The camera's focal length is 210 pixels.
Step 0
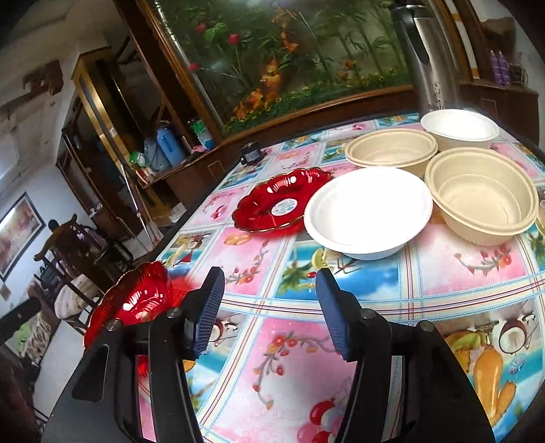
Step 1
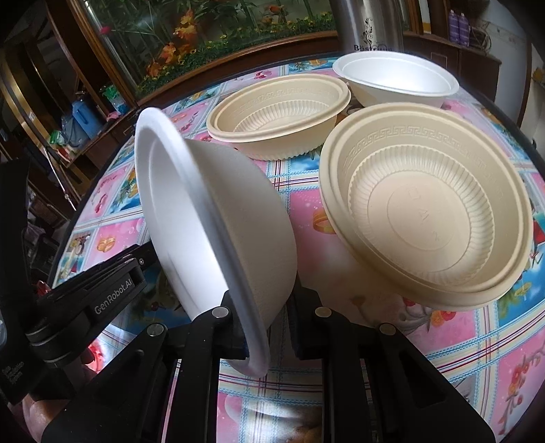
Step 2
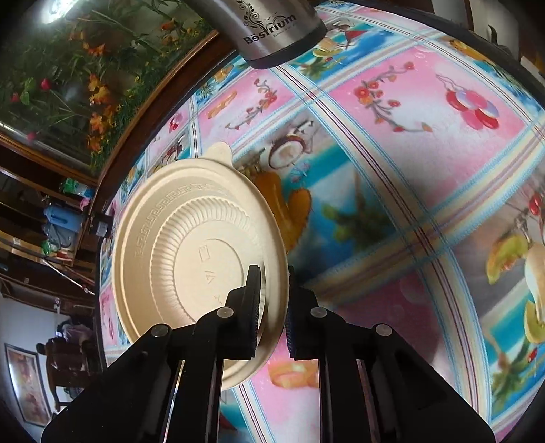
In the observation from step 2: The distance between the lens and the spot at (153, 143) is 0.373 meters.
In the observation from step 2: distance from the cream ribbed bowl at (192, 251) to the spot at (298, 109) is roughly 0.147 meters
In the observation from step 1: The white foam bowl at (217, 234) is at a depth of 0.048 meters.
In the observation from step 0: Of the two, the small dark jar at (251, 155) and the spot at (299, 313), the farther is the small dark jar at (251, 155).
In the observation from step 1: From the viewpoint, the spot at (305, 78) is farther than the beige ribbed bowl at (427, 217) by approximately 0.086 meters.
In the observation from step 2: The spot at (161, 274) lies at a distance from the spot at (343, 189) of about 0.153 meters.
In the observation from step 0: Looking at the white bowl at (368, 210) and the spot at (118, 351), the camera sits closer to the spot at (118, 351).
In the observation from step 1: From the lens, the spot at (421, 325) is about 0.085 meters away.
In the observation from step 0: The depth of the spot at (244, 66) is 1.050 meters.
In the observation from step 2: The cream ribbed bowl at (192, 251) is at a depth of 0.157 meters.
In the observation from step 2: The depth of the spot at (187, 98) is 0.339 meters.
